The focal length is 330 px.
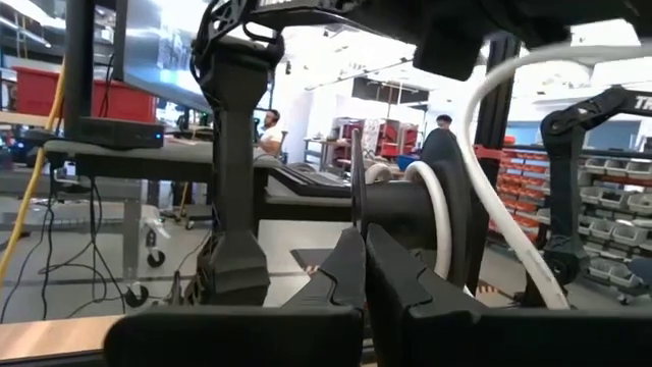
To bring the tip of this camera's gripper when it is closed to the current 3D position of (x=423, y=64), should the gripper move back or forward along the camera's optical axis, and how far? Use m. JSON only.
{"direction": "forward", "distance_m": 0.069}

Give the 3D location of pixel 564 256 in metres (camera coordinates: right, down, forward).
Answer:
(0.426, 0.125, 0.588)

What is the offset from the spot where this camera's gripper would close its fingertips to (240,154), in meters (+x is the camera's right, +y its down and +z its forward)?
(-0.112, -0.057, 0.274)

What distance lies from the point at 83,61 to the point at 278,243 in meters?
2.702

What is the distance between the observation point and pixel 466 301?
0.060 m

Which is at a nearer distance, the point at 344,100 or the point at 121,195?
the point at 121,195

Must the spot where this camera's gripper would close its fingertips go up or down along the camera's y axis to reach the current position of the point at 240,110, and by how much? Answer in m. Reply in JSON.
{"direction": "up", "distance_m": 0.107}

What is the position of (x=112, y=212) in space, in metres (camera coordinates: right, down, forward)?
(-1.184, 0.141, 1.791)

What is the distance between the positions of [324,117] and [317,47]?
1071 mm

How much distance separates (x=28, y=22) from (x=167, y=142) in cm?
508.9

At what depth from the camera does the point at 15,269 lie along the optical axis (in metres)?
2.023

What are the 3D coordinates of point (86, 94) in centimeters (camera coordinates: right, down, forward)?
(-50.3, -19.2, 67.6)

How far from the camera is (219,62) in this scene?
357 mm

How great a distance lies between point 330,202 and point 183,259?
6.663ft

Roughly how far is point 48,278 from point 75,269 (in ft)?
0.497

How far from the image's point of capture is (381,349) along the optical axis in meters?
0.077

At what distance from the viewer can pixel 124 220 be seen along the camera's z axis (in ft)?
5.775

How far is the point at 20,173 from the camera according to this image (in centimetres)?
161.5

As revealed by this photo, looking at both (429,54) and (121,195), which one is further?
(121,195)

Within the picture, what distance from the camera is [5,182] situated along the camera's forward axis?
1.559m

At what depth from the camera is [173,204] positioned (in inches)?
135.77

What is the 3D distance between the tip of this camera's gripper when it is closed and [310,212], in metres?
0.703

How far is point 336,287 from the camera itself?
66mm

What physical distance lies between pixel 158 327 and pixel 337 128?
527.8cm

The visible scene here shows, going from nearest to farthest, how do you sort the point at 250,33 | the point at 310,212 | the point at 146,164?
the point at 250,33 → the point at 146,164 → the point at 310,212

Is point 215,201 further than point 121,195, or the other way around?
point 121,195

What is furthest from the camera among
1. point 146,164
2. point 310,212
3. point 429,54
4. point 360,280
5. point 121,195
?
point 121,195
